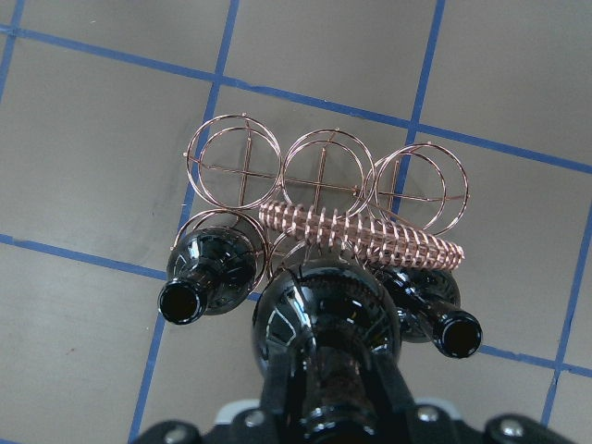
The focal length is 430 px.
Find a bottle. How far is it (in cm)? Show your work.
Position in the image: (213, 265)
Endpoints: (167, 275), (254, 275)
Size in the image = 254 - 167 = 87 px
Physical size ~ 6.8 cm
Depth = focal length * physical size / size in the image = 430 * 6.8 / 87 = 33.6 cm
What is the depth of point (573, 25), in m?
0.503
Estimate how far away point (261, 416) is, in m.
0.113
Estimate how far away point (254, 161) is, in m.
0.499
